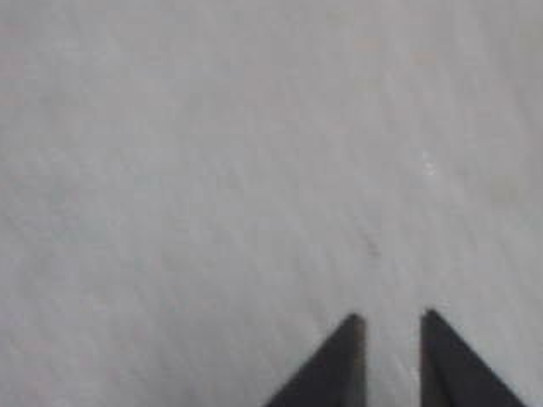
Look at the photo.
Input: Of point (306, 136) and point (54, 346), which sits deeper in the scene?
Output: point (306, 136)
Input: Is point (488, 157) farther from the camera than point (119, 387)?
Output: Yes
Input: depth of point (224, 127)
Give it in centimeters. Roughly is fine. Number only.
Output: 31
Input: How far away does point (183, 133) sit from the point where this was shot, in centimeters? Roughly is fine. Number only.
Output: 31
